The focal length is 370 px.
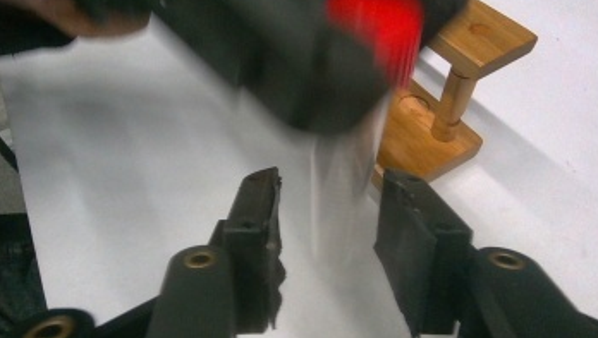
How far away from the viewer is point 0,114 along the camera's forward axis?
122.9cm

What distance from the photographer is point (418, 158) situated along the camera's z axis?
21.9cm

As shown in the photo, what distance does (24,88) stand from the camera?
29.9 cm

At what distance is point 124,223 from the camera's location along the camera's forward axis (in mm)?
221

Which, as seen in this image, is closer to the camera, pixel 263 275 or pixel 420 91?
pixel 263 275

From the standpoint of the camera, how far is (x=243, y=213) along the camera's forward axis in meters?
0.081

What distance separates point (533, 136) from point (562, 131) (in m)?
0.020

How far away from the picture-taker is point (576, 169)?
0.226 m

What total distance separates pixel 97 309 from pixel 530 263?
0.656 feet

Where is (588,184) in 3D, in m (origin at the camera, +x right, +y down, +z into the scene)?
(0.170, 0.009, 0.220)

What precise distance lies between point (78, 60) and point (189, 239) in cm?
21.0

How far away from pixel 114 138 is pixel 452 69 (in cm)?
22.2

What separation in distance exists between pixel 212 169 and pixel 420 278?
0.185m

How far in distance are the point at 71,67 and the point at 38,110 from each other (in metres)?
0.051

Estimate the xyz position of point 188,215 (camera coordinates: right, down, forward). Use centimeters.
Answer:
(-6.6, 2.8, 22.2)

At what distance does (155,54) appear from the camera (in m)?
0.317

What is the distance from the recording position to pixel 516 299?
0.059m

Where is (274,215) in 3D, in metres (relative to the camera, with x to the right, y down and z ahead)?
(-0.006, 0.011, 0.086)

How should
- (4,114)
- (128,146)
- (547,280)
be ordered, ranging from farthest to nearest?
1. (4,114)
2. (128,146)
3. (547,280)

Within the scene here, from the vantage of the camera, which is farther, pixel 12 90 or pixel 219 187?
pixel 12 90

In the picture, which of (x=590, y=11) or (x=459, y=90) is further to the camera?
(x=590, y=11)

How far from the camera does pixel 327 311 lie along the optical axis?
0.186m

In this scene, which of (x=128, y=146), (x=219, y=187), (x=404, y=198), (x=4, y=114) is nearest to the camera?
(x=404, y=198)
